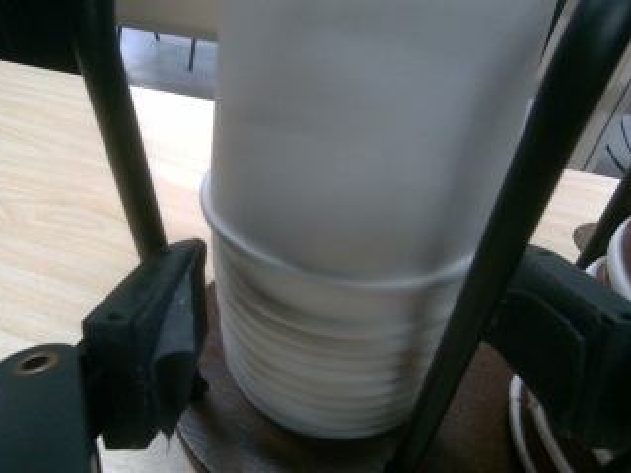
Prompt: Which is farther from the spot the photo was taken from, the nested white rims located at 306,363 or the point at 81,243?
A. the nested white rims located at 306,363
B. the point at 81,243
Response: B

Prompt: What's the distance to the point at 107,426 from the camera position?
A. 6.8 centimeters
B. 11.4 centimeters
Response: A

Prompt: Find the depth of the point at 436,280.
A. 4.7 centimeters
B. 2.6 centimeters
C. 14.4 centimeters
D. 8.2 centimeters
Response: D

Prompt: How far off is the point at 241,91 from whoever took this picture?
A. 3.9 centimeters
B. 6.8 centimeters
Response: B

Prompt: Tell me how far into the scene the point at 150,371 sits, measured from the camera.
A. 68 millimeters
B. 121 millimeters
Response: A

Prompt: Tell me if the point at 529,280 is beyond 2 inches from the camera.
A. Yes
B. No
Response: A

